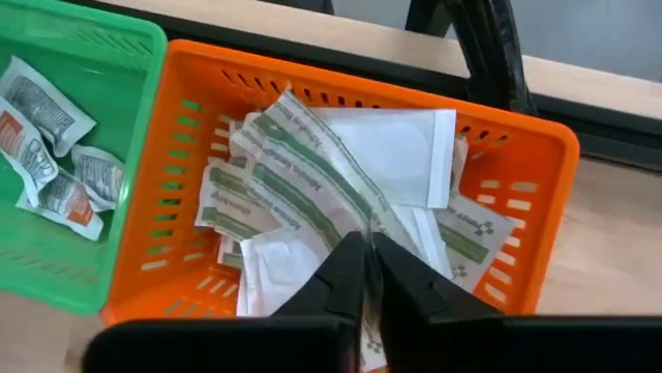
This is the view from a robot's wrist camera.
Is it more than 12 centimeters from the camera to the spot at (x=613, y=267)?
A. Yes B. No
A.
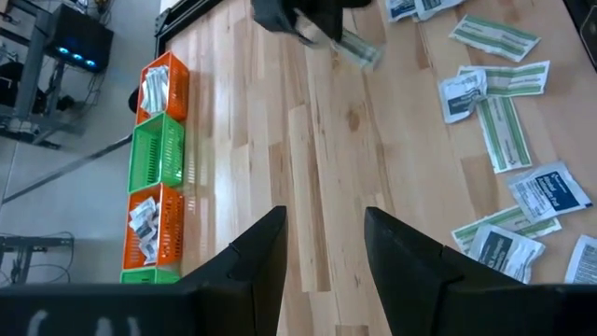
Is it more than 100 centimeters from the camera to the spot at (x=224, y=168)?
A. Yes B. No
B.
